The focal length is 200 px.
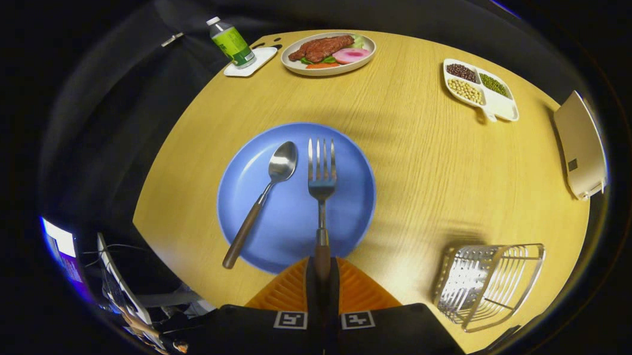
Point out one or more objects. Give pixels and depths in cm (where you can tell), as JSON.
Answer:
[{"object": "wire cutlery holder", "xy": [488, 284]}, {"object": "steel spoon", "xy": [264, 197], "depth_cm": 23.7}, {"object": "tan box", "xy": [580, 147]}, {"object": "blue plate", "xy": [350, 200], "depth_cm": 21.8}, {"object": "fork", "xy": [321, 191]}, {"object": "green-labelled bottle", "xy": [231, 43]}]

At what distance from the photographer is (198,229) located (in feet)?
0.875

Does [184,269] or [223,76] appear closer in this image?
[184,269]

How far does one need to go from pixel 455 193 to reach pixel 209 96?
0.549 m

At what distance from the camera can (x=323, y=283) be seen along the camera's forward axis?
4.09 inches

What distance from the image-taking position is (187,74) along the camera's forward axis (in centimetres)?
61.7

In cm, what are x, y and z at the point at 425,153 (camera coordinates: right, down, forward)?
(14.1, -3.7, 22.4)

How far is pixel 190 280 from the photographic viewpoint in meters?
0.240

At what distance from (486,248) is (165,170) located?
57.6 cm

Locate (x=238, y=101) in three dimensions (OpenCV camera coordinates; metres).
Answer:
(-0.163, -0.183, 0.356)

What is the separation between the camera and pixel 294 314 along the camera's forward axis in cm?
6.3

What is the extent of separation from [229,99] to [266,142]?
214 mm

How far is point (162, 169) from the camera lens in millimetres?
350

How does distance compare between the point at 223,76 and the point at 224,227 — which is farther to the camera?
the point at 223,76

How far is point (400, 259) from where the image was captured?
18.7cm

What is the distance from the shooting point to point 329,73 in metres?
0.305

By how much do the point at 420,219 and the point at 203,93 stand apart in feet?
1.891

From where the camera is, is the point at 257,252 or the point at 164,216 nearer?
the point at 257,252
